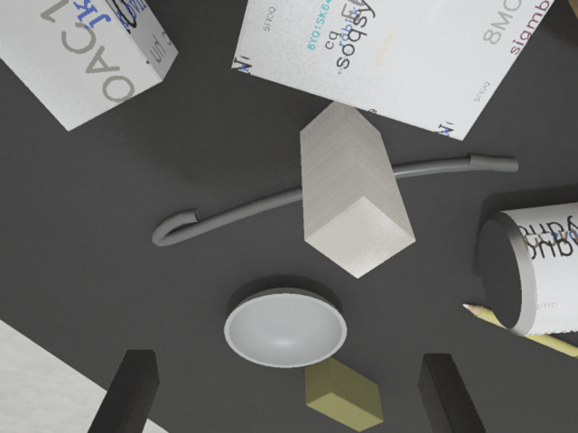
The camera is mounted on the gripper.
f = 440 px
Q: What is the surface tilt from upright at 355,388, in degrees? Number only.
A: 0
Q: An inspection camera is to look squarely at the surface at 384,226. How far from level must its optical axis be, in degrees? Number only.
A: 90
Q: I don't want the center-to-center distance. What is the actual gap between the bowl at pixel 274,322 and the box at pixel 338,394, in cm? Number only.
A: 2.2
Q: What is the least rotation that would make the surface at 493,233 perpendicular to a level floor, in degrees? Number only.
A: 0
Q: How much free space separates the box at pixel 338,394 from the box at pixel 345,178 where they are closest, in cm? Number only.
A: 17.4
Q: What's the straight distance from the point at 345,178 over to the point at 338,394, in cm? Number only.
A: 21.9
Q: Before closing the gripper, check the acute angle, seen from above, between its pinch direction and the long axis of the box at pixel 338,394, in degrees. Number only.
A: 44
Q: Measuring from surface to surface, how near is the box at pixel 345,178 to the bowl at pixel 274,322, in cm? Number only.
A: 8.3
